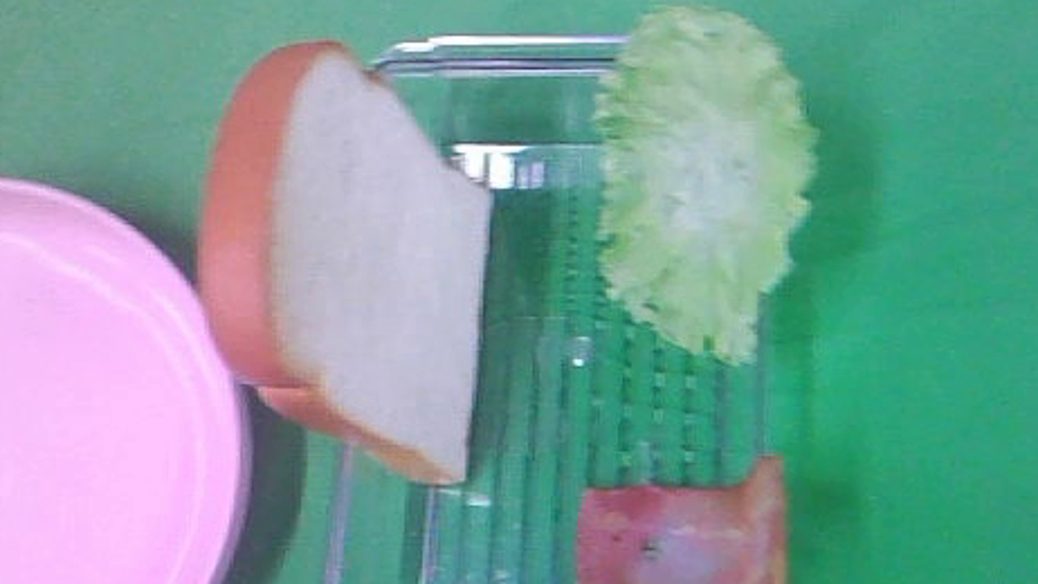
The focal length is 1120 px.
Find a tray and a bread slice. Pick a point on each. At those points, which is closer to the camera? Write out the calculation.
Tray: pixel (589, 403), depth ≈ 39.0 cm
Bread slice: pixel (340, 236), depth ≈ 30.1 cm
Depths: 30.1 < 39.0
Closer to the camera: bread slice
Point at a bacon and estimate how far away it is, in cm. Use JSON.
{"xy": [695, 551], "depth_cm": 36.7}
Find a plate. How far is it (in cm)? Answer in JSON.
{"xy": [95, 405], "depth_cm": 39.6}
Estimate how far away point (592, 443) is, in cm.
38.6
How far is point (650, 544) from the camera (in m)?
0.371
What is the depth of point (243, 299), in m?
0.270
